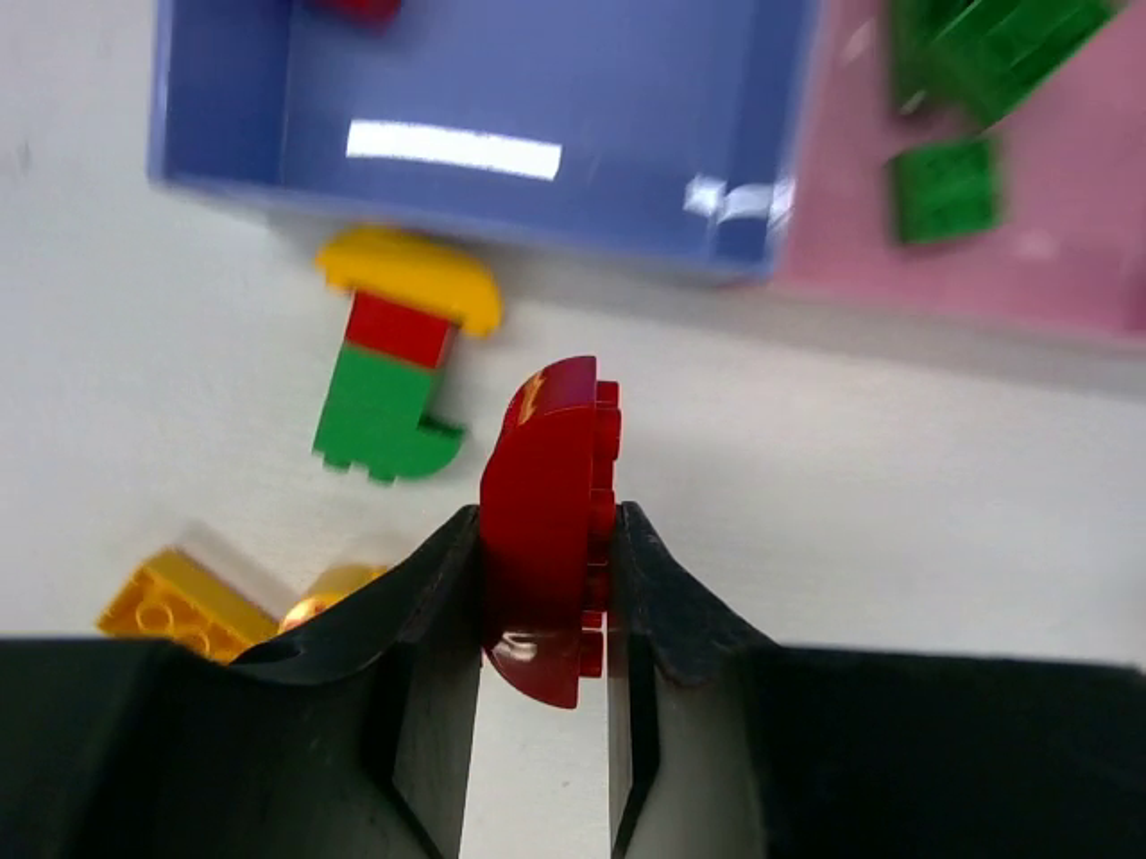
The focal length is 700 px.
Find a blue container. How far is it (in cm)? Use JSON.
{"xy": [615, 126], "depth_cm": 23.6}
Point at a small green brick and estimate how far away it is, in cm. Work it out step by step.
Pixel: (944, 183)
Opposite edges: (939, 144), (952, 238)
Apparent size = √((952 - 939)² + (238 - 144)²) = 95 px
True size ≈ 3.1 cm
Distance from the camera = focal length · true size / apparent size = 700 · 3.1 / 95 = 22.8 cm
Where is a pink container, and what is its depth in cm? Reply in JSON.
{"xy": [1060, 269], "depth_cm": 25.0}
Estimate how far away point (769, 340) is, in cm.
25.4
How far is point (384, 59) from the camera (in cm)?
23.0
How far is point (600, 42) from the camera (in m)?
0.231
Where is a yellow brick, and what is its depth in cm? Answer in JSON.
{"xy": [172, 600], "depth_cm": 24.5}
